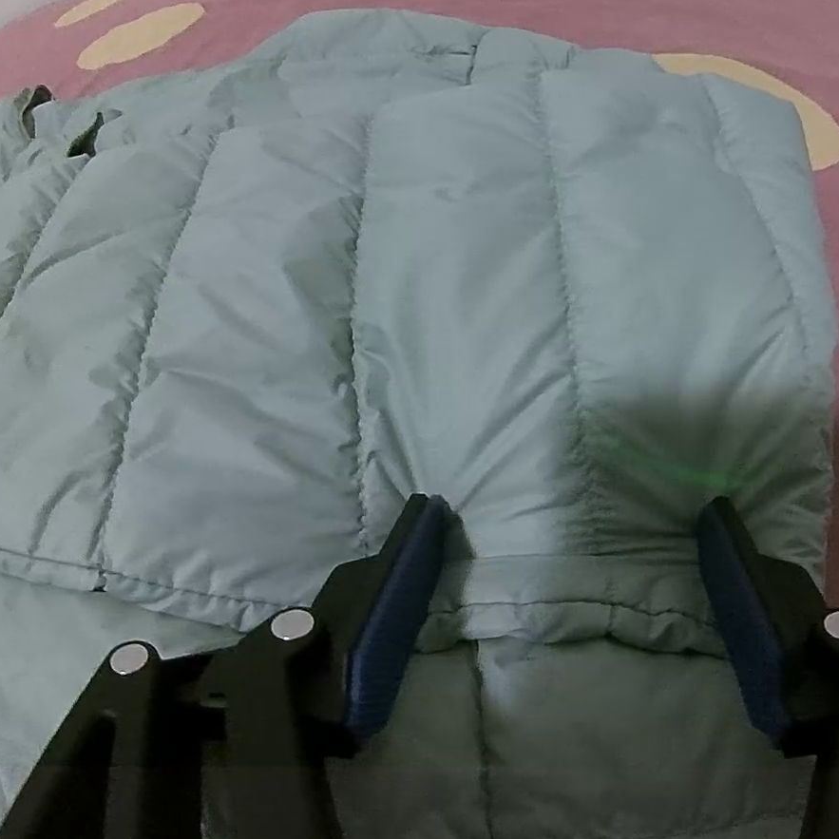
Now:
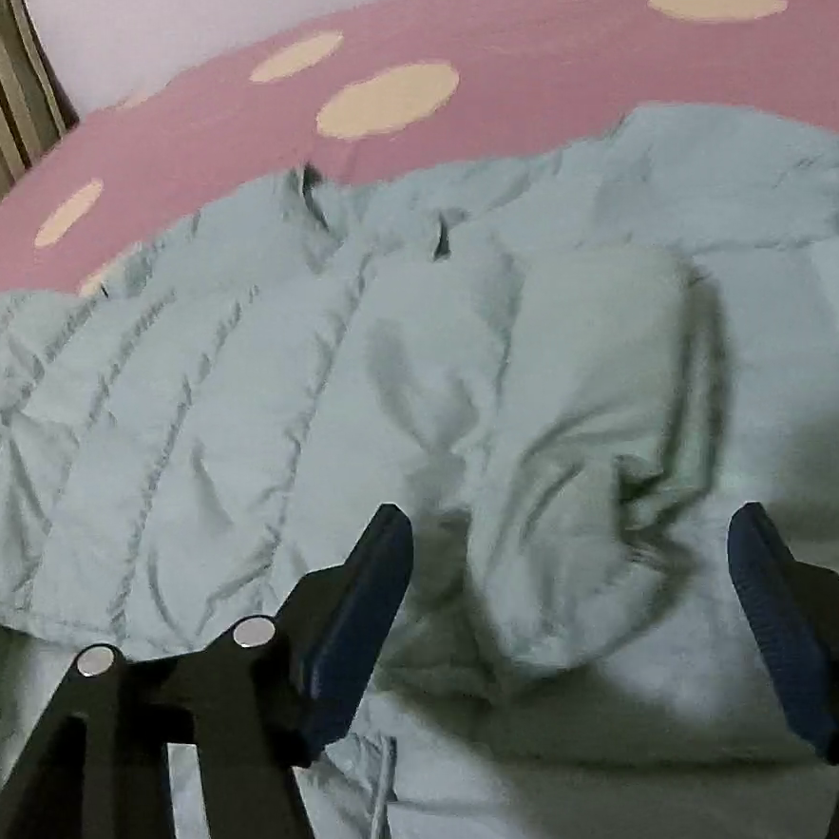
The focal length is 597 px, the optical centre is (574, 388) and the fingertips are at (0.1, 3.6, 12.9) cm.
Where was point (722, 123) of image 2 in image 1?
[371, 22]
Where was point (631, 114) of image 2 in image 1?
[296, 21]
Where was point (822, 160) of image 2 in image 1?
[456, 47]
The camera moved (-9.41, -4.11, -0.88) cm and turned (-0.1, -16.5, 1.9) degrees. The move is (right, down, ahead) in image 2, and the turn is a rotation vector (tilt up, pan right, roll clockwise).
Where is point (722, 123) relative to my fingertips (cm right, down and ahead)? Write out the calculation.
Match in image 1: (371, 22)
Lens distortion: too large to triangulate
Depth ~ 23.7 cm
Right of the camera ~ 6.5 cm
Down from the camera ~ -11.6 cm
From the fingertips = (right, down, depth) - fingertips = (6.5, -11.6, 23.7) - (0.1, 3.6, 12.9) = (6.4, -15.2, 10.8) cm
Between the fingers? no
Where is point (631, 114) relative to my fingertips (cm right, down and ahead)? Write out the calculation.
Match in image 1: (296, 21)
Lens distortion: too large to triangulate
Depth ~ 25.3 cm
Right of the camera ~ 2.6 cm
Down from the camera ~ -12.6 cm
From the fingertips = (right, down, depth) - fingertips = (2.6, -12.6, 25.3) - (0.1, 3.6, 12.9) = (2.5, -16.2, 12.4) cm
Between the fingers? no
